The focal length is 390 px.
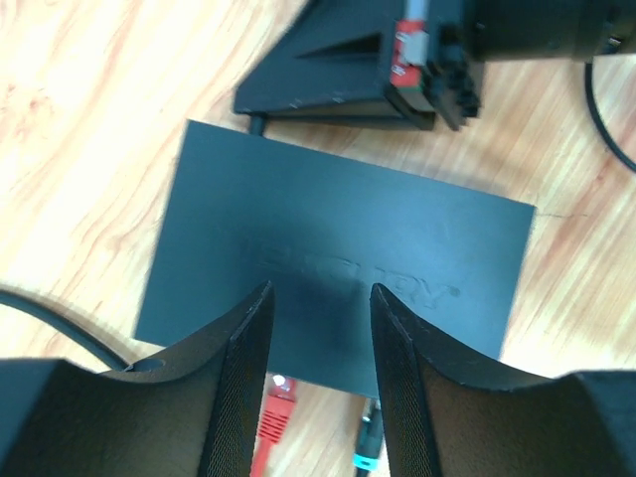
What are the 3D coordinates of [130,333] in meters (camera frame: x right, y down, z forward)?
(-0.097, 0.046, 0.192)

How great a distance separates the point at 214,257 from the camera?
0.164 metres

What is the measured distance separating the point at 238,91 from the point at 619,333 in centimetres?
22.1

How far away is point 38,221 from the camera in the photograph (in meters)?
0.192

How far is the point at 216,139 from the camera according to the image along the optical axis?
0.165 meters

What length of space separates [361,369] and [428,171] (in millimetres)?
101

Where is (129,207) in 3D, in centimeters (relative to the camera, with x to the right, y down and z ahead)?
(-9.8, -1.7, 19.3)

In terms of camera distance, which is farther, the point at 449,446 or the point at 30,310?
the point at 30,310

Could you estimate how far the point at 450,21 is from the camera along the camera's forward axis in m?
0.109

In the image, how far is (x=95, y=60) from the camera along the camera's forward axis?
0.194m

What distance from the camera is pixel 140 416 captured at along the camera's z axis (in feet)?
0.157

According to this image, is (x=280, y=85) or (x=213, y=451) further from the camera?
(x=280, y=85)

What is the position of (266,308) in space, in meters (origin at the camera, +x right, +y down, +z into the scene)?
(-0.019, 0.022, 0.127)

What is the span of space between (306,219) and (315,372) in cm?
6.6

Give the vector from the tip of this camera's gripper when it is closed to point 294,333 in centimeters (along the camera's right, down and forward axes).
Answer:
(-1.2, 1.9, 1.7)

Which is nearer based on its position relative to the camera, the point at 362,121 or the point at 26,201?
the point at 362,121

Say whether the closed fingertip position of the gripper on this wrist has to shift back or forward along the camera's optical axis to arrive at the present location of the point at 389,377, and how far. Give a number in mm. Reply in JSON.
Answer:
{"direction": "back", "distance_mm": 42}

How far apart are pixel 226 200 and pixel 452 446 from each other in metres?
0.132

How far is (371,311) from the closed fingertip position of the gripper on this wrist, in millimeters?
21

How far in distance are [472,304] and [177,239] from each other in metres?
0.128

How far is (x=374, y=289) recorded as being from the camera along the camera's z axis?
14.0 centimetres

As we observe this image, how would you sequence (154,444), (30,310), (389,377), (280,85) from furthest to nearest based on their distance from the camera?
(30,310) → (280,85) → (389,377) → (154,444)

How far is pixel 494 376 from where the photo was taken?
66 millimetres

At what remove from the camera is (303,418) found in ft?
0.631

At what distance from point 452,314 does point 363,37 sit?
11.6 cm

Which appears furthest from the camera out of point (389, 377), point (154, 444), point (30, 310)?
point (30, 310)

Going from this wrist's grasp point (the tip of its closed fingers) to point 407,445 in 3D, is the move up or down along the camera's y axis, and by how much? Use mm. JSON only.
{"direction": "down", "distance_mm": 25}
